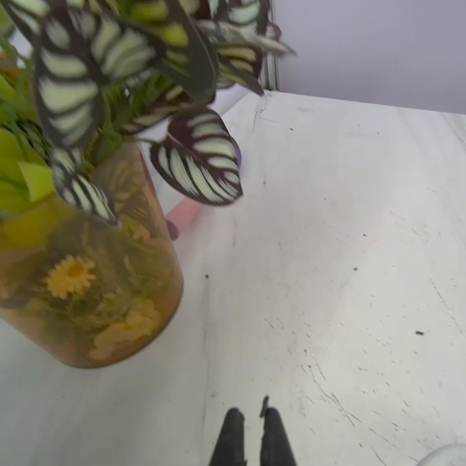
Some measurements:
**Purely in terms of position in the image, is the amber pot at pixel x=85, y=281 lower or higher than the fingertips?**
Higher.

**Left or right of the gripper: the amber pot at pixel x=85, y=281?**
Left.

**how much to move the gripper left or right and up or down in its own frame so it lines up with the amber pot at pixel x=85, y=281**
Left 11.6 centimeters and down 2.9 centimeters.

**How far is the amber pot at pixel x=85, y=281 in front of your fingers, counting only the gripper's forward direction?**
12.1 centimeters.

